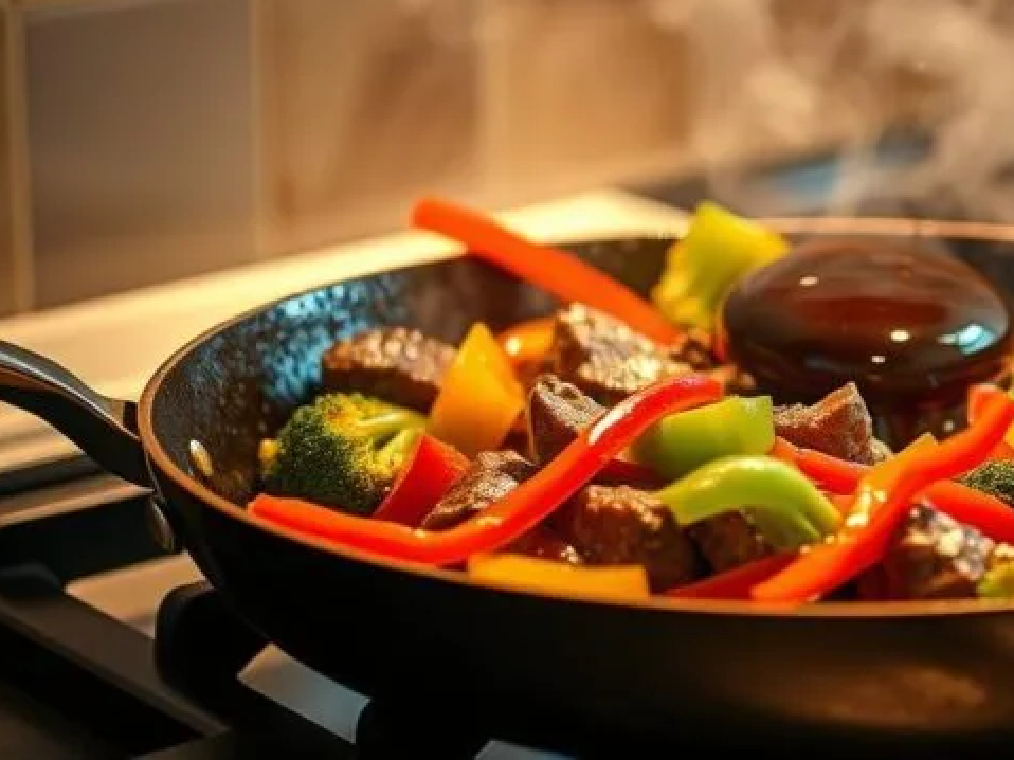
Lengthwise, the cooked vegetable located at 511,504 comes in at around 4.0 in.
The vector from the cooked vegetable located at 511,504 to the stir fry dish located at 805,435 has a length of 3.1 in.
